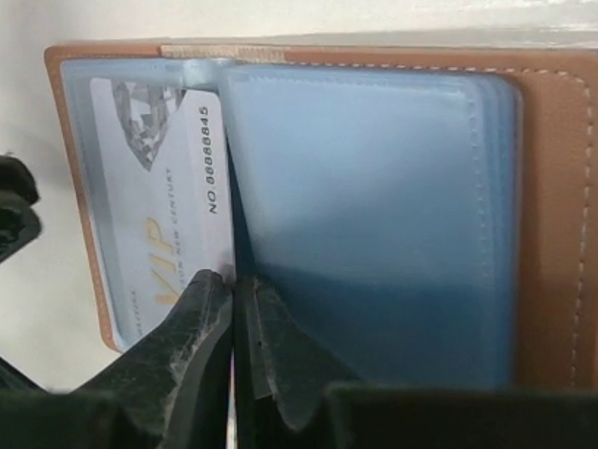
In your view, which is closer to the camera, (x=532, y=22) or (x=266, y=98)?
(x=532, y=22)

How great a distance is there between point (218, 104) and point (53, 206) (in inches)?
4.90

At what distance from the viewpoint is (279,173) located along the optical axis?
0.423 feet

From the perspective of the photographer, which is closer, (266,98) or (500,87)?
(500,87)

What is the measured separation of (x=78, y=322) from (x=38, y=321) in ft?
0.153

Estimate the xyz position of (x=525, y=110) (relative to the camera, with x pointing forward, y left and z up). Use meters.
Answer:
(0.096, -0.033, 0.017)

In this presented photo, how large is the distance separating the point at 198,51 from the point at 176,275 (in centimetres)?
5.9

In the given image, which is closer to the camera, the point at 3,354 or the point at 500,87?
the point at 500,87

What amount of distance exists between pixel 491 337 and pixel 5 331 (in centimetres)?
30.1

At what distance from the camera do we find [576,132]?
92 millimetres

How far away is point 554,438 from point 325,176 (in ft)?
0.296

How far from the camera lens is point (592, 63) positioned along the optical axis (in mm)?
88

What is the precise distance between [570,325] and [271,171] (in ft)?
0.203

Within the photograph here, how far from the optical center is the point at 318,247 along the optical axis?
0.128 meters

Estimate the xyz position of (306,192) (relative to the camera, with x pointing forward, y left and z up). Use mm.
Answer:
(126, -1, 6)

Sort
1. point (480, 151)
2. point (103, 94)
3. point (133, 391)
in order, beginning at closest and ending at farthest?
point (133, 391) < point (480, 151) < point (103, 94)

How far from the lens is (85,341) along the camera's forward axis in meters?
0.256

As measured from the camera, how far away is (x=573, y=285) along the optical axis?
0.100 metres

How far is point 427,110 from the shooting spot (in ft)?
0.335

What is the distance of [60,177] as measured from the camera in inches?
8.55

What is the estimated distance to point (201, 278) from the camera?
0.131 m

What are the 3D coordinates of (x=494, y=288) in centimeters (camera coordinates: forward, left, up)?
(10.5, -3.1, -1.0)

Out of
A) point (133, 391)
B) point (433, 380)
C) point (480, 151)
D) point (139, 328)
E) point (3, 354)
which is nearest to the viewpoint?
point (133, 391)
